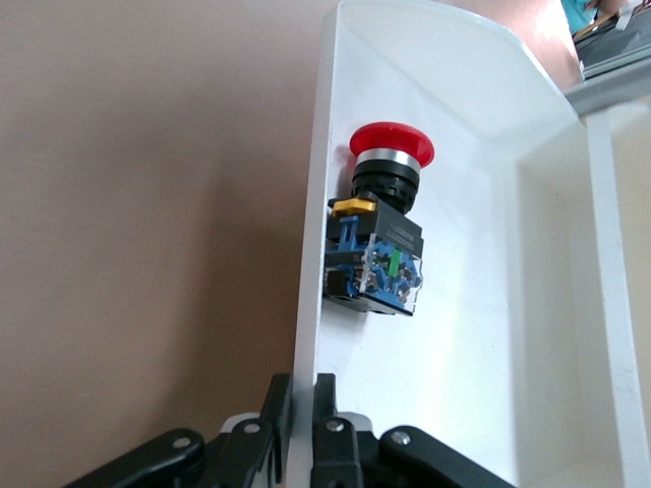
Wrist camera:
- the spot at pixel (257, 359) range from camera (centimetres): 31.0
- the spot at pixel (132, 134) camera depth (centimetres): 26.2
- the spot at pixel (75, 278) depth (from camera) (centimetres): 23.0
